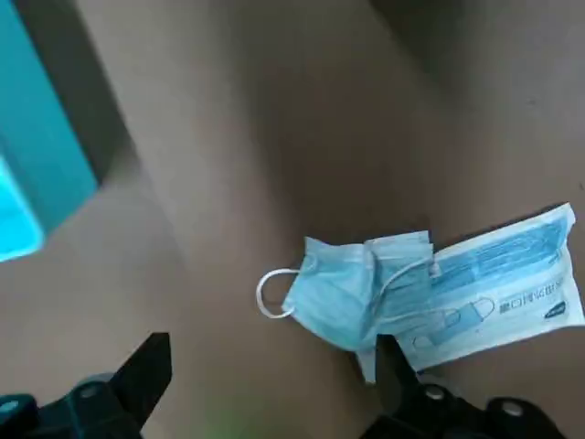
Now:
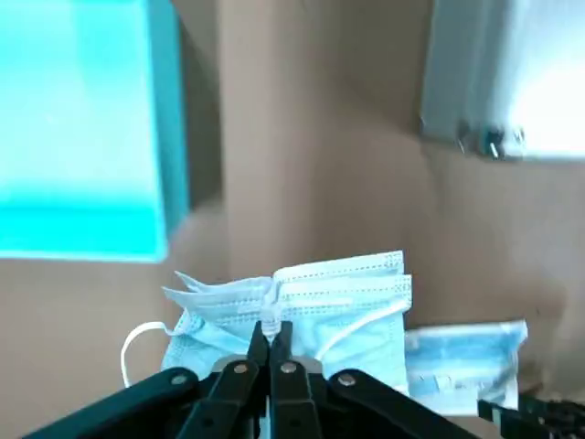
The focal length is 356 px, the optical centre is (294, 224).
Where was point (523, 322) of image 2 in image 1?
[567, 207]
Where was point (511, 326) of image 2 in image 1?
[553, 215]
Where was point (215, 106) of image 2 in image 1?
[73, 24]
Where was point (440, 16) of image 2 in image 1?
out of view
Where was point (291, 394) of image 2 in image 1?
on the gripper
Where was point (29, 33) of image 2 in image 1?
out of view
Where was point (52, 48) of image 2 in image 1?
out of view
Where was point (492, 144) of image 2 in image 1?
out of view
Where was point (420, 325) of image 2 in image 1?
[437, 246]
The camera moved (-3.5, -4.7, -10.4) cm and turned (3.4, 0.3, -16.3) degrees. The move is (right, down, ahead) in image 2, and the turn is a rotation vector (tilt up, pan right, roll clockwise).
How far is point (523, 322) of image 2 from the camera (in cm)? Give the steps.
In image 1: (567, 207)
Lens distortion: small
Without the rotation = (567, 207) rotated by (-3.4, -0.3, 16.3) degrees = (556, 305)
Disparity in x = 556 - 523 = 33 px
Pixels from centre = 556 - 294 = 262 px
Depth = (focal length × move right - pixels from centre × move ahead) / disparity = (356 × (-3.5) - 262 × (-10.4)) / 33 = (-1246 - (-2724.8)) / 33 = 1478.8 / 33 = 44.8 cm
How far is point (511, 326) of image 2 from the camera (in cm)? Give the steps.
In image 1: (553, 215)
Lens distortion: small
Without the rotation = (553, 215) rotated by (-3.4, -0.3, 16.3) degrees = (541, 309)
Disparity in x = 541 - 511 = 30 px
Pixels from centre = 541 - 294 = 247 px
Depth = (focal length × move right - pixels from centre × move ahead) / disparity = (356 × (-3.5) - 247 × (-10.4)) / 30 = (-1246 - (-2568.8)) / 30 = 1322.8 / 30 = 44.1 cm
